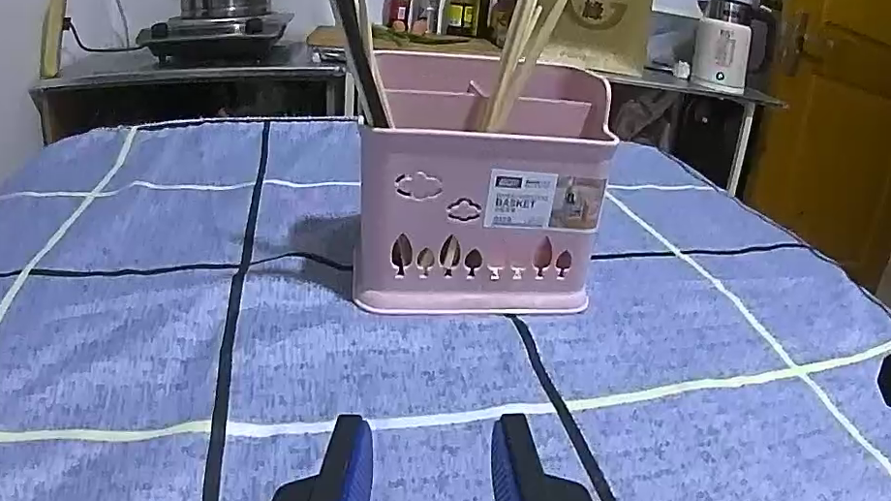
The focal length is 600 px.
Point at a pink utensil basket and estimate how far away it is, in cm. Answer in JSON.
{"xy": [473, 223], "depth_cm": 33.2}
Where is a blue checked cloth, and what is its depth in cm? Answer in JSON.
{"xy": [144, 301], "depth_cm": 31.9}
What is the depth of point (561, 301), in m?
0.363
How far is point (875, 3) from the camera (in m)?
1.272
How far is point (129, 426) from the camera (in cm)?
24.0
